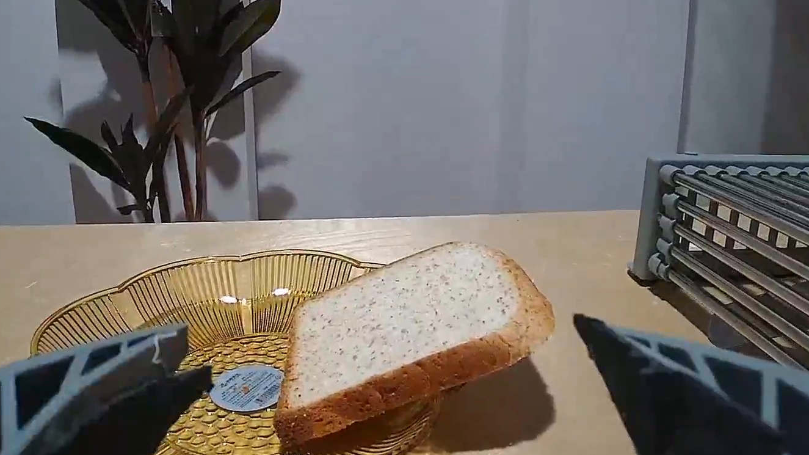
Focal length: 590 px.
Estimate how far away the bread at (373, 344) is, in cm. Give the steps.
Actual span ≈ 12.9 cm
Opposite edges: (283, 380), (532, 282)
Span in the image = √((532 − 283)² + (380 − 282)²) = 268 px
Distance = focal length × actual span / span in the image = 590 × 12.9 / 268 = 28.4 cm
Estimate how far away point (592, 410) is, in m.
0.281
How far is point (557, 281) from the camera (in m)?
0.428
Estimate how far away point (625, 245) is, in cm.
49.8
